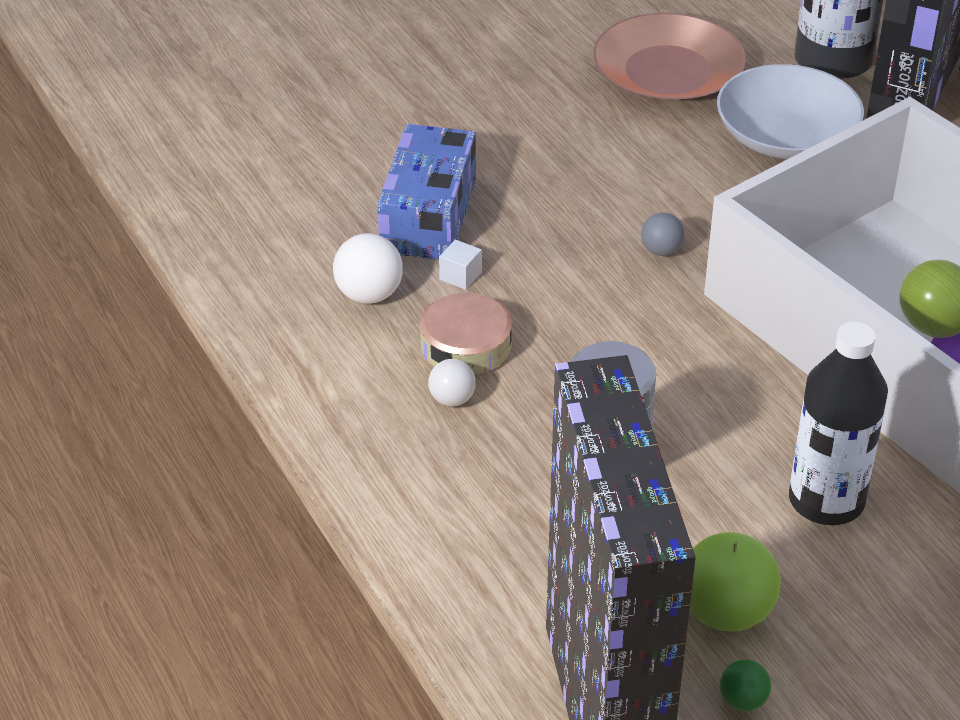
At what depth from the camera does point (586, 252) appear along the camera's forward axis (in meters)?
1.89

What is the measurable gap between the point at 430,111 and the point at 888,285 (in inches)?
21.09

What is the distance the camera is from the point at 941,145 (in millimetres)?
1853

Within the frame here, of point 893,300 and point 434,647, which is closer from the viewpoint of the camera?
point 434,647

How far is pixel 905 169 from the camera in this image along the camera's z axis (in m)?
1.91

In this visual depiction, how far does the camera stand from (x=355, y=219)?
1928mm

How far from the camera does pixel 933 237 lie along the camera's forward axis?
190.1 cm

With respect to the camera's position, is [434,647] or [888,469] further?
[888,469]

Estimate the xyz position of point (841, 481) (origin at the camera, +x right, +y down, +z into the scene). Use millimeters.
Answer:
(301, 101, 1589)

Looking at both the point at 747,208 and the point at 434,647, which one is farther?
the point at 747,208

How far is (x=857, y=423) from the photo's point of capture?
1.54 meters

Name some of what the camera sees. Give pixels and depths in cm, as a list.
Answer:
- plate (668,55): 213.2 cm
- bowl (787,108): 205.7 cm

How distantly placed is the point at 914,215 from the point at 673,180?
0.809ft

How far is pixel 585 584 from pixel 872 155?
0.72 metres

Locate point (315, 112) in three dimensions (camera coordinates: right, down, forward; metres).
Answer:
(-0.178, -0.268, 2.062)

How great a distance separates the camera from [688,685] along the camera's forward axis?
1.50 meters

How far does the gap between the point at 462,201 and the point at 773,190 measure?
31.3 cm

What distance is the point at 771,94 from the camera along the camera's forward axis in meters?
2.06
